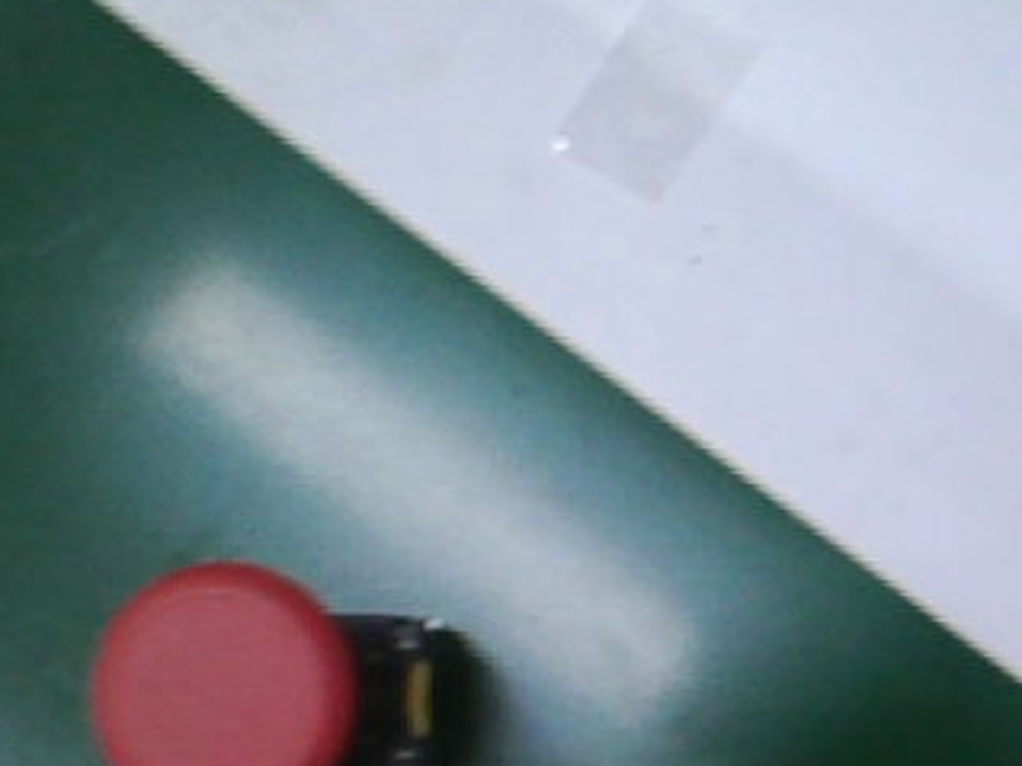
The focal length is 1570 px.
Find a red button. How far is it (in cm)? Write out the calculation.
Location: (225, 677)
Edges: (94, 697), (357, 697)
Size in pixels = 357 - 94 = 263 px
True size ≈ 3.3 cm
Distance = focal length × true size / size in pixels = 1570 × 3.3 / 263 = 19.7 cm
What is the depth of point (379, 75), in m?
0.384
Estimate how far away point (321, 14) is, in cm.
38.8
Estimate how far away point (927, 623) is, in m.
0.284
